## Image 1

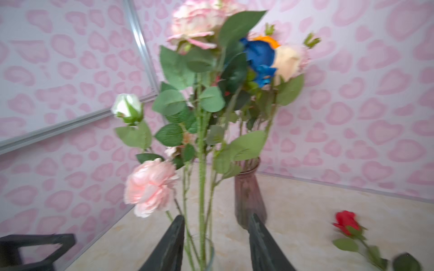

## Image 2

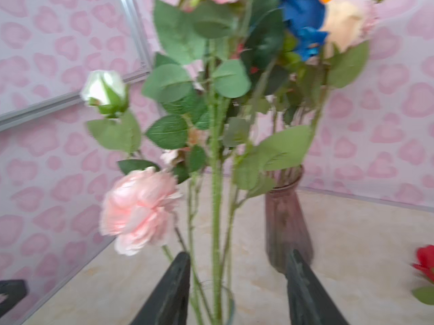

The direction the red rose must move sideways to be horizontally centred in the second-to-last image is left.
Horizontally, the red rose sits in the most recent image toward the right.
